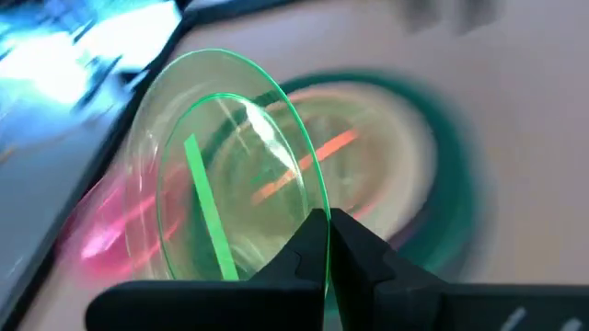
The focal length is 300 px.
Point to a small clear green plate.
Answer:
(230,184)

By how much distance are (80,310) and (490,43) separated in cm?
51.8

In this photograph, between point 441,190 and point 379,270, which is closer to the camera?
point 379,270

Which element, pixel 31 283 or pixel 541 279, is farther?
pixel 31 283

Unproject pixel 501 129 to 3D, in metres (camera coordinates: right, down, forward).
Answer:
(0.188, -0.036, 0.272)

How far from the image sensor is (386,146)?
0.262 m

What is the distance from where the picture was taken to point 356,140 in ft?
0.903

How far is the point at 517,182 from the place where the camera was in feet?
0.787

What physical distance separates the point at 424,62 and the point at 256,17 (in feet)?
1.088

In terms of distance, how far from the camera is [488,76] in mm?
311

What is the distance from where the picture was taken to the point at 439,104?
30.2cm

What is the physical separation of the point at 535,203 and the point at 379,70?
219 mm

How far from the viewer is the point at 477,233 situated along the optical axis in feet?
0.707

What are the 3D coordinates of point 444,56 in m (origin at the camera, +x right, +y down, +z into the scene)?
(0.173, -0.132, 0.348)

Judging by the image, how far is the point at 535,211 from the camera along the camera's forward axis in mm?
224

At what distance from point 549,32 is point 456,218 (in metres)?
0.266

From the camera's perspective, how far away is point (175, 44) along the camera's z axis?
569 millimetres
